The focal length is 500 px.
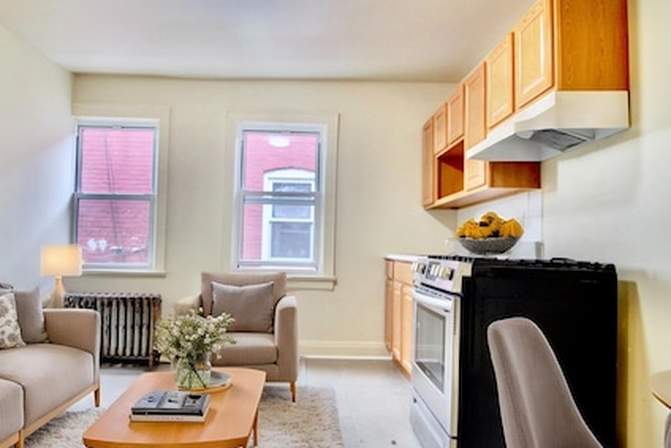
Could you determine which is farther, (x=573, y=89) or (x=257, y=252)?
(x=257, y=252)

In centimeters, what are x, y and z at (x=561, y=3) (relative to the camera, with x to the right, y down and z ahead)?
(101, -99, 230)

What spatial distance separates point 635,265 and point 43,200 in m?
4.30

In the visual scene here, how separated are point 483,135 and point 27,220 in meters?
3.56

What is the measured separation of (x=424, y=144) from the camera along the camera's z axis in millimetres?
4804

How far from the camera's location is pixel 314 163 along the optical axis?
193 inches

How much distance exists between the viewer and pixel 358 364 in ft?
14.8

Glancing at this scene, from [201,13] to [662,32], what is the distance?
2640 mm

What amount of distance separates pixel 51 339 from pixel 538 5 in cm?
336

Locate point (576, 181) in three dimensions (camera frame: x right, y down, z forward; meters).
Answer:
(1.28, -0.23, 2.73)

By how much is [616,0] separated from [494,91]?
813 millimetres

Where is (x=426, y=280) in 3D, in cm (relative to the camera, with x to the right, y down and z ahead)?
(50, 31, 277)

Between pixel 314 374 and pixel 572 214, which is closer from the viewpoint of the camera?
pixel 572 214

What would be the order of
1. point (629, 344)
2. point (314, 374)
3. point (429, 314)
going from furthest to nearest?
point (314, 374)
point (429, 314)
point (629, 344)

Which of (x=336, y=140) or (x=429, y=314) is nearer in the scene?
(x=429, y=314)

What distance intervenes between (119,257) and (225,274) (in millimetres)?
1443

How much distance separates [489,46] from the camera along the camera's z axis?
393cm

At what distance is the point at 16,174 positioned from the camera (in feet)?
12.4

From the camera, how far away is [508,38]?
2.82 metres

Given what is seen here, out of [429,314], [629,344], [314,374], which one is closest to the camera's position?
[629,344]

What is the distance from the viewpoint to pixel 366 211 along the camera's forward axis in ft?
15.9

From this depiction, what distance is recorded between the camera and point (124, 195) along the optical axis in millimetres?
4749

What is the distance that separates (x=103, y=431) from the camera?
180 centimetres
